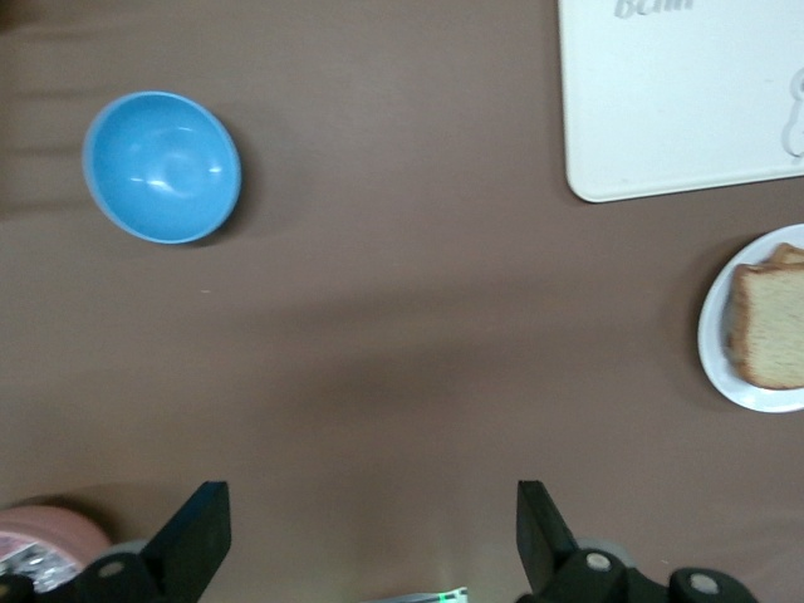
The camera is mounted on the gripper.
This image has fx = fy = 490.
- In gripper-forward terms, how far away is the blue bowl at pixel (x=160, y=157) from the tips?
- Approximately 0.328 meters.
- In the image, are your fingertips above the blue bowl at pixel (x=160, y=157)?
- No.
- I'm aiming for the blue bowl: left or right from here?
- Left.
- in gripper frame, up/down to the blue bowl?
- Up 0.181 meters.
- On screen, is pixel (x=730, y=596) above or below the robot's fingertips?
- Below.
